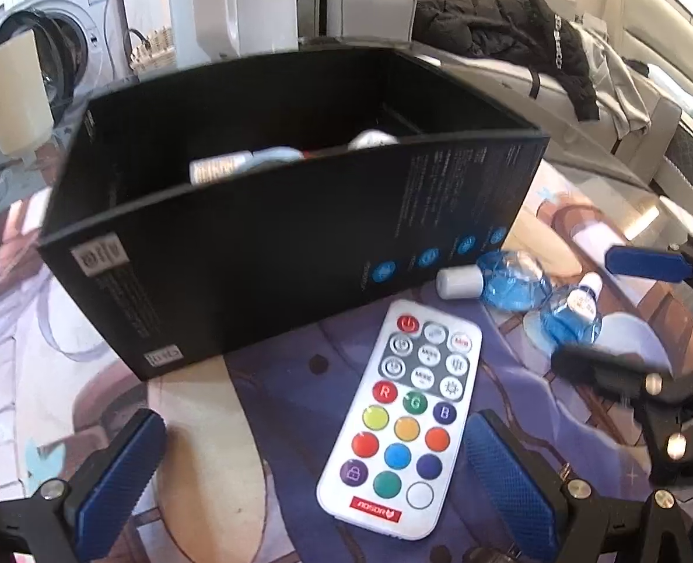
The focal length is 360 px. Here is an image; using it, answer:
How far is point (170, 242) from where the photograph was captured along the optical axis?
3.21 inches

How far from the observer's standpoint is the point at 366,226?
112 millimetres

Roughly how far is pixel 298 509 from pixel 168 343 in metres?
0.07

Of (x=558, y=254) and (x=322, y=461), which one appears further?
(x=558, y=254)

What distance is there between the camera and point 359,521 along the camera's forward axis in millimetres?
89

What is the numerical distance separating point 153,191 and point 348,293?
0.13 metres

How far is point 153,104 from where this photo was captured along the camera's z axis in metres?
0.14

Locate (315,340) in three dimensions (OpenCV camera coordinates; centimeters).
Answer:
(-1.2, 2.3, 13.6)

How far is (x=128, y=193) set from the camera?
0.544ft

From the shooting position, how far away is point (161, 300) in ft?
0.30

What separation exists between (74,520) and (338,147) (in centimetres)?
22.6

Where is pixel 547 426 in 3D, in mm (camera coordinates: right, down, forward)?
(81, 55, 118)

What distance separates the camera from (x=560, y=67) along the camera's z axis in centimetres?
84.6

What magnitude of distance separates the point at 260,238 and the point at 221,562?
100 millimetres

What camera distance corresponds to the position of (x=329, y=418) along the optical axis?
116 mm

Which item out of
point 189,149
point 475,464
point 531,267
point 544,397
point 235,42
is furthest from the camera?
point 235,42

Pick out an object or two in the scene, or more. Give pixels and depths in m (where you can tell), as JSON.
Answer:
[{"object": "beige cup", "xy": [9, 94]}, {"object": "white remote", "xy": [403, 421], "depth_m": 0.111}, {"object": "open black box", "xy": [294, 223], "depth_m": 0.097}]

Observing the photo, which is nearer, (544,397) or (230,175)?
(230,175)
